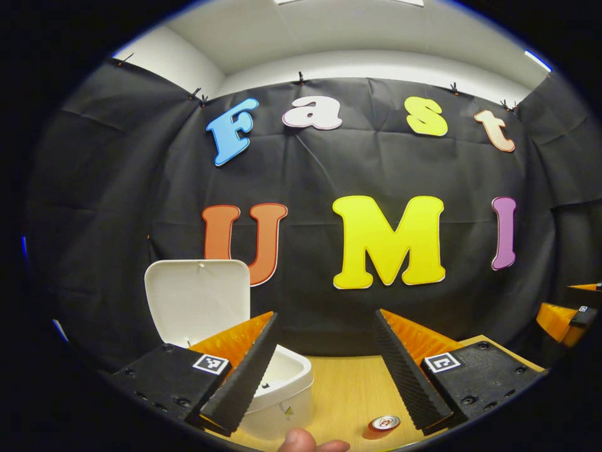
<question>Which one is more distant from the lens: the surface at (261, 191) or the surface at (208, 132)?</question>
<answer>The surface at (208, 132).</answer>
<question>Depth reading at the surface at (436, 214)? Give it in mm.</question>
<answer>~508 mm.</answer>
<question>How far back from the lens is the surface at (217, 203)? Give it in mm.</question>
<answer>~656 mm.</answer>
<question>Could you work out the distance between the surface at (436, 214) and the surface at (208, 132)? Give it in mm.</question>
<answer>~958 mm.</answer>
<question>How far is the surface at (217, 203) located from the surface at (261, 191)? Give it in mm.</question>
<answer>~170 mm.</answer>
